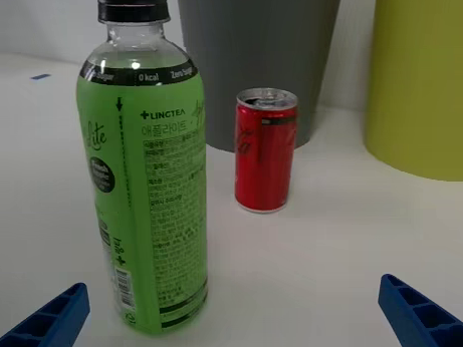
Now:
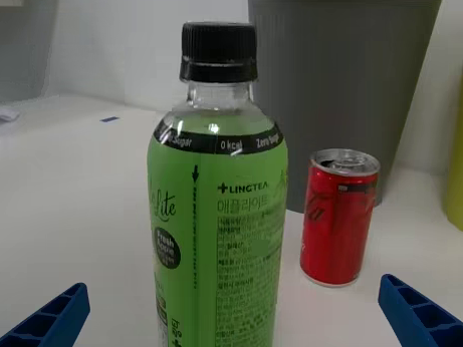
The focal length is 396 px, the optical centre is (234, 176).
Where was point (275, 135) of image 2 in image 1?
[189, 69]
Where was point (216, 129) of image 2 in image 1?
[134, 64]
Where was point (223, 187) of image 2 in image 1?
[144, 114]
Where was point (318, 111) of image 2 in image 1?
[245, 55]
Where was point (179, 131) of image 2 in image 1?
[102, 68]
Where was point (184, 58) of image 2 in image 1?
[100, 1]
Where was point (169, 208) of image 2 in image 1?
[99, 137]
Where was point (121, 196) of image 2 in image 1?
[60, 149]
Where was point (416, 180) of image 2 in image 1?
[341, 117]
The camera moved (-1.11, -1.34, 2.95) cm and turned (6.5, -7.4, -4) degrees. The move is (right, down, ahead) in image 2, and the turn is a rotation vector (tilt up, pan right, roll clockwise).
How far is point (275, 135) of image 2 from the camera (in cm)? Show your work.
Same point in image 1: (189, 69)
Lens distortion: small
Without the rotation = (189, 69) rotated by (-6.5, 7.4, 4) degrees = (247, 115)
Parallax in x = 247 − 275 = -28 px
Pixels from centre = 247 − 234 = 13 px
Depth = (focal length × move right − pixels from centre × move ahead) ÷ parallax = (396 × (-1.11) − 13 × 2.95) ÷ (-28) = (-439.56 − 38.35) ÷ (-28) = -477.91 ÷ (-28) = 17.1 cm
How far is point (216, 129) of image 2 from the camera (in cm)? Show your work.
Same point in image 1: (134, 64)
Lens distortion: small
Without the rotation = (134, 64) rotated by (-6.5, 7.4, 4) degrees = (195, 109)
Parallax in x = 195 − 216 = -21 px
Pixels from centre = 195 − 234 = -39 px
Depth = (focal length × move right − pixels from centre × move ahead) ÷ parallax = (396 × (-1.11) − (-39) × 2.95) ÷ (-21) = (-439.56 − (-115.05)) ÷ (-21) = -324.51 ÷ (-21) = 15.5 cm
